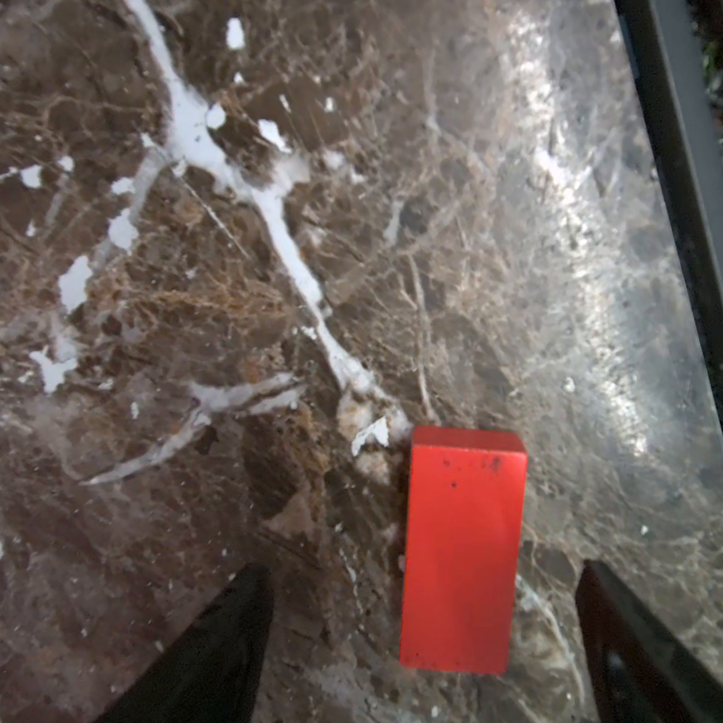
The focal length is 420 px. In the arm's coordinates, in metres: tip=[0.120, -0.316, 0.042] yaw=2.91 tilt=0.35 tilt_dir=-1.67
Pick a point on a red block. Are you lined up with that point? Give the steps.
Red block: at (468, 465)
Where the gripper would land: (426, 546)
Error right in the image: about 0.011 m
Error up in the image: about 0.020 m
Image right, in the arm's axes = (cos(yaw), sin(yaw)) = (cos(2.91), sin(2.91)) = (-0.973, 0.230)
Image up, in the arm's axes = (-sin(yaw), cos(yaw)) = (-0.230, -0.973)
Move = error right * image right + error up * image up = 0.011 * (-0.973, 0.230) + 0.020 * (-0.230, -0.973) = (-0.015, -0.017) m
Target = tip + move = (0.120, -0.316) + (-0.015, -0.017) = (0.105, -0.333) m
Distance to move = sqrt((-0.015)^2 + (-0.017)^2) = 0.023 m
Lined up (within 0.02 m)? 0.023 >= 0.02, so no
